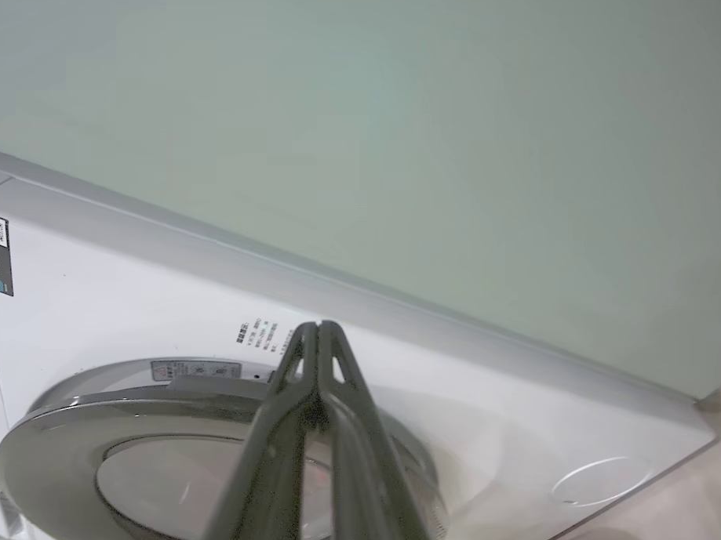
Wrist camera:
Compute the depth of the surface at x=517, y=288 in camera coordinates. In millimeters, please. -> The surface at x=517, y=288 sits 337 mm from the camera.
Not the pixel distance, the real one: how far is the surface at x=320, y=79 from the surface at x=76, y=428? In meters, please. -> The distance of the surface at x=320, y=79 from the surface at x=76, y=428 is about 0.353 m.
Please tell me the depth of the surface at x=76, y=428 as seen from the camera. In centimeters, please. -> Along the camera's viewing axis, the surface at x=76, y=428 is 30.7 cm out.
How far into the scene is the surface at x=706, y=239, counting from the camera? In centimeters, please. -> Relative to the camera, the surface at x=706, y=239 sits at a depth of 32.9 cm.
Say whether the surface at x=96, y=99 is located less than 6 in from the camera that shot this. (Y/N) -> N
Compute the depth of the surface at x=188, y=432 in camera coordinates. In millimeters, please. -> The distance from the camera to the surface at x=188, y=432 is 323 mm.
